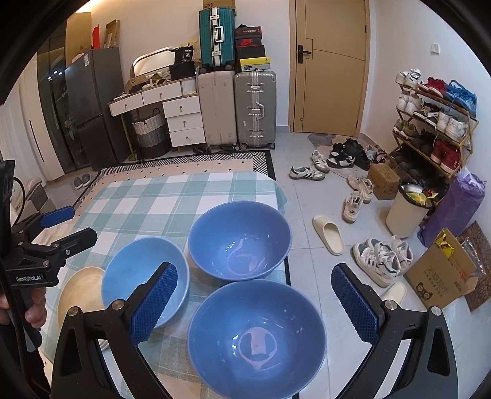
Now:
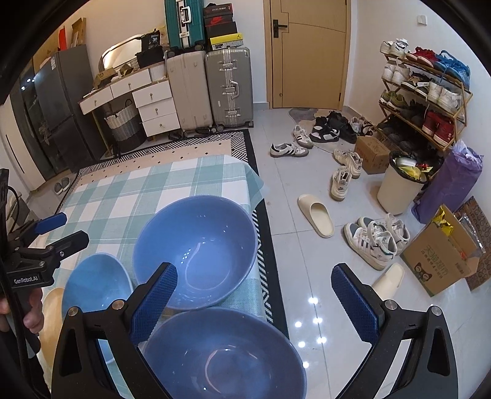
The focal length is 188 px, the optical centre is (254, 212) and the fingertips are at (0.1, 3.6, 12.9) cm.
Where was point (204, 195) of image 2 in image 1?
[247, 201]
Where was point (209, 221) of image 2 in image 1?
[251, 221]
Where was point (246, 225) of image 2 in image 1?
[283, 225]
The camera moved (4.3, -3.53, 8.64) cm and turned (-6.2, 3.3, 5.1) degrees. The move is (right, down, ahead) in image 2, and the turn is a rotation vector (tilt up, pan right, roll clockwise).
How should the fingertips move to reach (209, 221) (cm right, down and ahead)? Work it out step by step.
In image 1: (251, 221)
Lens distortion: small
Corrected for the turn = (251, 221) rotated by (6.2, -3.3, -5.1) degrees = (240, 201)
Shift in x = 240 − 209 = 31 px
Pixels from centre = 240 − 254 = -14 px
Depth = (focal length × move right − pixels from centre × move ahead) ÷ shift = (188 × 4.3 − (-14) × 8.64) ÷ 31 = (808.4 − (-120.96)) ÷ 31 = 929.36 ÷ 31 = 30.0 cm
Right of the camera ≈ -7.4 cm
Down from the camera ≈ 1.4 cm
From the fingertips = (right, down, depth) − fingertips = (-7.4, 1.4, 30.0) − (0.1, 3.6, 12.9) = (-7.5, -2.2, 17.1) cm
Between the fingers? no
